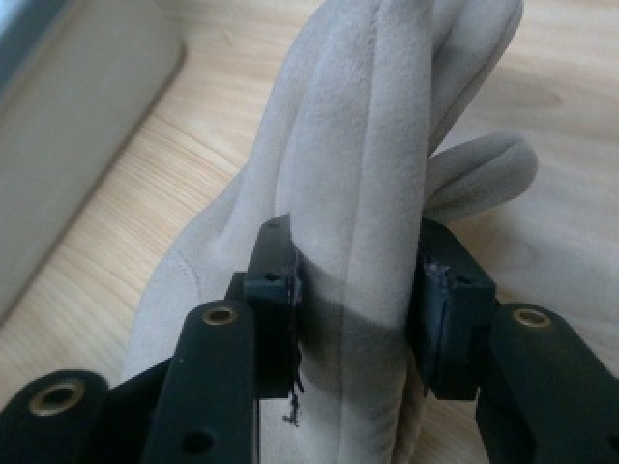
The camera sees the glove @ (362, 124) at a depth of 3 inches.
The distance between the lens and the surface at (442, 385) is 3 inches.
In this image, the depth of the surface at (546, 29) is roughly 7 inches.
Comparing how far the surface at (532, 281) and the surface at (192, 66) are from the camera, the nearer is the surface at (532, 281).
